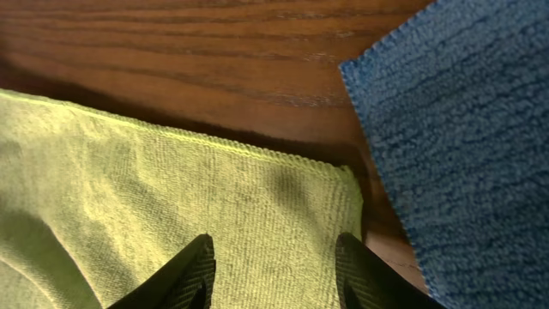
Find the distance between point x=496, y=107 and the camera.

approx. 7.6 centimetres

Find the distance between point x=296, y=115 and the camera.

approx. 10.9 centimetres

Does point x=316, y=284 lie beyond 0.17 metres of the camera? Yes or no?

no

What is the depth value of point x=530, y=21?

approx. 7.2 centimetres

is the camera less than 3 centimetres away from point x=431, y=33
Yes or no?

no

